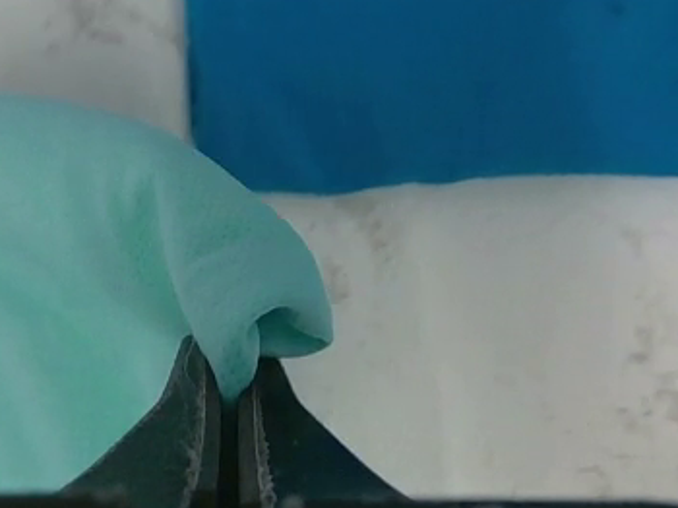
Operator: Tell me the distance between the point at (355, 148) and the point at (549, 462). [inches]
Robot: 6.5
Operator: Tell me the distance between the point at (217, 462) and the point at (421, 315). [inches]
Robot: 10.1
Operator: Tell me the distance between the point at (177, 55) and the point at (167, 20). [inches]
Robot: 0.6
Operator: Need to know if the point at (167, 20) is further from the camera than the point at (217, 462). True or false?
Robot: True.
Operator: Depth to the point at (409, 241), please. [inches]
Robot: 13.4
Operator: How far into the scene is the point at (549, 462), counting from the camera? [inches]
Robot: 13.8
